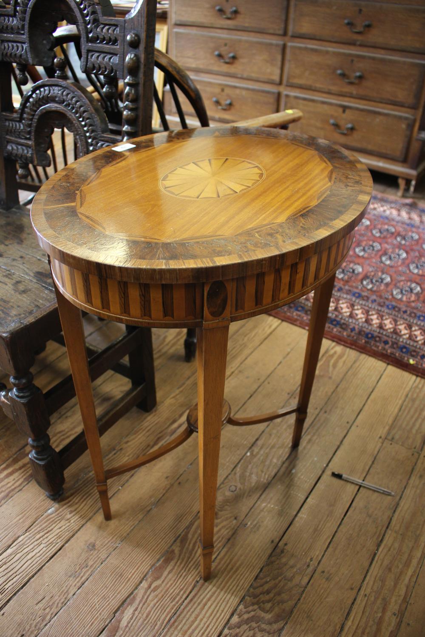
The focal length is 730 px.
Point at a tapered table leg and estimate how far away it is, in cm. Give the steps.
Location: (209, 429)
Endpoints: (205, 579), (213, 327)
Apparent size = √((213 - 205)² + (579 - 327)²) = 252 px
Actual size ≈ 47.4 cm
Depth = focal length × actual size / apparent size = 730 × 47.4 / 252 = 137.3 cm
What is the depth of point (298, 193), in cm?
140.6
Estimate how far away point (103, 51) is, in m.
1.713
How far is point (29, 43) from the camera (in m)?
1.841
